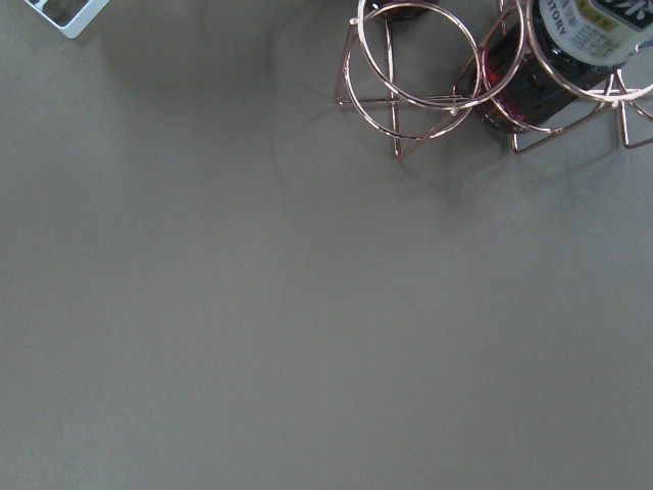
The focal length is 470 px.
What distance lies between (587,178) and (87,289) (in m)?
0.377

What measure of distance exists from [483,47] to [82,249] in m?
0.301

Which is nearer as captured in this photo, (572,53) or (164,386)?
(572,53)

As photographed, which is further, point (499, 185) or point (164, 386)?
point (499, 185)

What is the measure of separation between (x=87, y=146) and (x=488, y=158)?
0.292 meters

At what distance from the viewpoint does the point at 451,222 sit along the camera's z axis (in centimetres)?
35.3

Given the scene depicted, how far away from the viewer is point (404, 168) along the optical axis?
352 millimetres

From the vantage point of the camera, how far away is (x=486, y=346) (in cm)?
34.9

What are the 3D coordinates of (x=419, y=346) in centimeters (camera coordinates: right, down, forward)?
(6.8, 7.2, 34.6)

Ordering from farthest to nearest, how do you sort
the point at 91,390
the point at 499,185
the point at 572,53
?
the point at 499,185 → the point at 91,390 → the point at 572,53

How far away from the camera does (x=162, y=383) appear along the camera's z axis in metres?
0.332

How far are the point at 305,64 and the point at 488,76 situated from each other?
0.429ft

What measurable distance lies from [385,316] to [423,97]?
16.6 centimetres

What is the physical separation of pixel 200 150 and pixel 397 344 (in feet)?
0.655

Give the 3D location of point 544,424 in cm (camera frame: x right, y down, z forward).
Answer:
(16.0, 13.0, 35.0)

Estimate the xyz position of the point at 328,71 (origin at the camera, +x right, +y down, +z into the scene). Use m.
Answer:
(0.001, -0.130, 0.351)

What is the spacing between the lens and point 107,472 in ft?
1.071

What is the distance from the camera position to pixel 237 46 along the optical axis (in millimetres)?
347

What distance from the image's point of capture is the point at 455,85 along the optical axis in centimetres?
35.5

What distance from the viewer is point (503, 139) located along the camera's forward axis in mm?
359

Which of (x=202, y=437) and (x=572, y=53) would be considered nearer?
(x=572, y=53)

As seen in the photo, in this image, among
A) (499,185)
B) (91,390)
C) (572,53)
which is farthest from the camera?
(499,185)

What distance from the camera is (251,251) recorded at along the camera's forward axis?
341 mm
